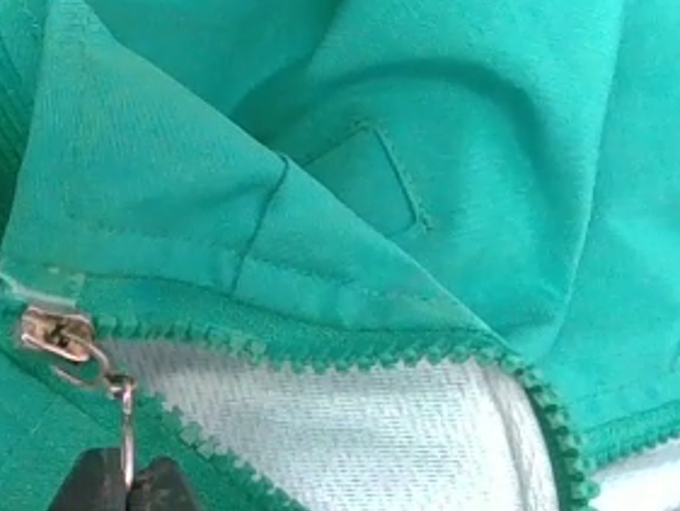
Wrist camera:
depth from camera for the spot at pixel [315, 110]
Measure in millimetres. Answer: About 201 millimeters
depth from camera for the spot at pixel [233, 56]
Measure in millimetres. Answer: About 200 millimeters
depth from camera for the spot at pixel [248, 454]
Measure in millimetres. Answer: About 147 millimeters
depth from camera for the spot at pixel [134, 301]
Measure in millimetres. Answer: About 143 millimeters
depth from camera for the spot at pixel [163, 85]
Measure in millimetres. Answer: About 147 millimeters
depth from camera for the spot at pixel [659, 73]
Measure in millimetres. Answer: About 218 millimeters
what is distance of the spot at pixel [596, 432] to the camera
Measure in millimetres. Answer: About 219 millimeters
